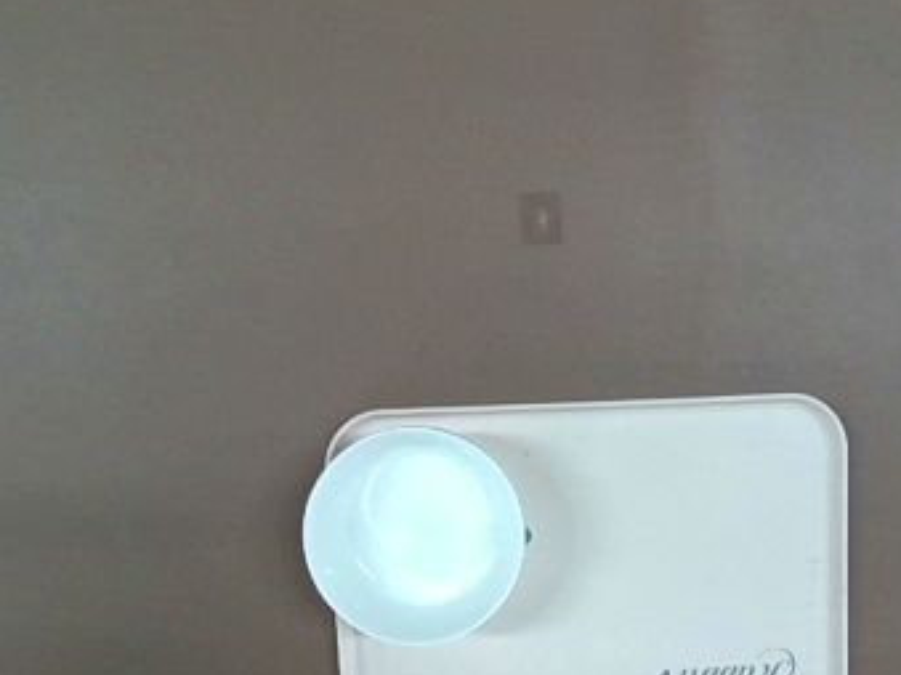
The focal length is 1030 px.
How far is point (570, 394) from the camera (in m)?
0.61
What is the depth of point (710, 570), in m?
0.62
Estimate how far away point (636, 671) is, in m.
0.63
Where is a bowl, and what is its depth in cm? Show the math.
Position in the image: (410, 519)
Edges: (304, 536), (524, 536)
Span in the image = 524 - 304 = 220 px
Physical span ≈ 12.0 cm
Depth = focal length × physical span / span in the image = 1030 × 12.0 / 220 = 56.2 cm
